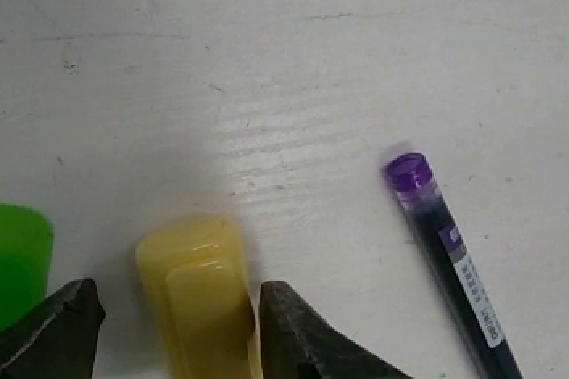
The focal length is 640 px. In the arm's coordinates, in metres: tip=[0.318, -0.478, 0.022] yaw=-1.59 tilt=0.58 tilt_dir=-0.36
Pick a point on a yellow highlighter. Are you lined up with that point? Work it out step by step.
Yellow highlighter: pixel (189, 263)
Going straight down, the gripper lands at: (175, 293)
Gap right in the image ≈ 0.002 m
Gap up in the image ≈ 0.012 m
Image right, in the arm's axes = (cos(yaw), sin(yaw)) = (cos(-1.59), sin(-1.59)) = (-0.019, -1.000)
Image up, in the arm's axes = (-sin(yaw), cos(yaw)) = (1.000, -0.019)
Move = gap right × image right + gap up × image up = 0.002 × (-0.019, -1.000) + 0.012 × (1.000, -0.019) = (0.012, -0.002) m
Goal = tip + move = (0.318, -0.478) + (0.012, -0.002) = (0.330, -0.480) m
Length of the move = √(0.012² + (-0.002)²) = 0.012 m
Lined up (within 0.02 m)? 0.012 < 0.02, so yes
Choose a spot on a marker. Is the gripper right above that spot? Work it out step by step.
Marker: pixel (408, 174)
Going straight down, the gripper lands at: (175, 293)
Gap right in the image ≈ 0.054 m
Gap up in the image ≈ 0.027 m
Image right, in the arm's axes = (cos(yaw), sin(yaw)) = (cos(-1.59), sin(-1.59)) = (-0.019, -1.000)
Image up, in the arm's axes = (-sin(yaw), cos(yaw)) = (1.000, -0.019)
Move = gap right × image right + gap up × image up = 0.054 × (-0.019, -1.000) + 0.027 × (1.000, -0.019) = (0.026, -0.055) m
Goal = tip + move = (0.318, -0.478) + (0.026, -0.055) = (0.344, -0.533) m
Length of the move = √(0.026² + (-0.055)²) = 0.061 m
Lined up (within 0.02 m)? 0.061 ≥ 0.02, so no
